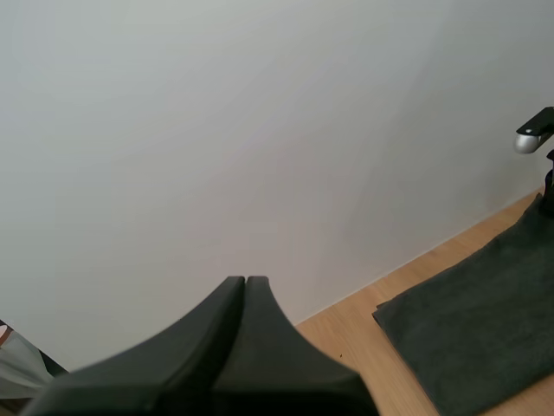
**distance camera point (x=409, y=154)
Reply in plain English.**
The distance between the camera and point (x=409, y=154) comes out to 55.2cm.

**distance from camera to point (x=462, y=299)? Reply in plain English.**
The distance between the camera and point (x=462, y=299) comes out to 49.1cm.

**How far away from the viewer does point (x=435, y=313) sit? Reply in plain English.**
Looking through the camera, point (x=435, y=313) is about 49.6cm away.

**Point (x=524, y=67) is how far from the camera? Reply in plain English.**
From the lens, point (x=524, y=67) is about 52.8cm away.

**Is point (x=376, y=318) farther from the camera than point (x=40, y=50)?**
yes

